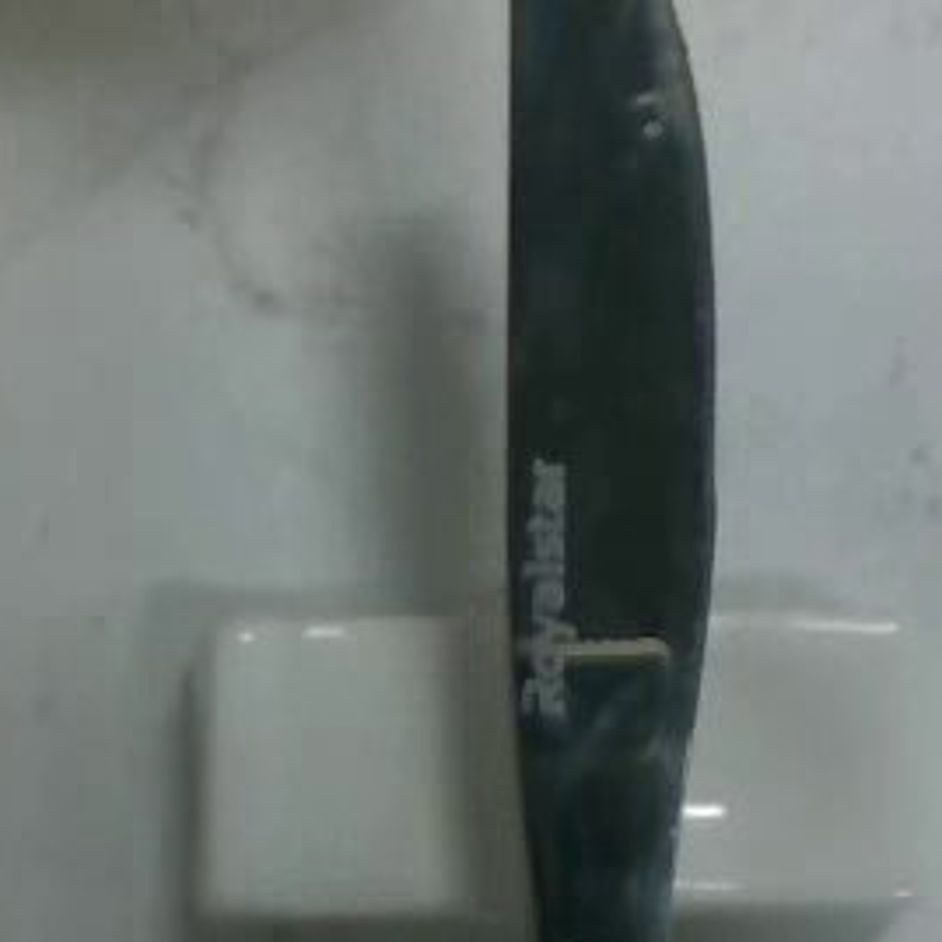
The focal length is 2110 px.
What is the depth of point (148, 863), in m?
0.219
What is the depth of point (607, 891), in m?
0.180
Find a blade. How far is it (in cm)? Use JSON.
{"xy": [607, 148], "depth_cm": 17.7}
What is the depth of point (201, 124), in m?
0.229
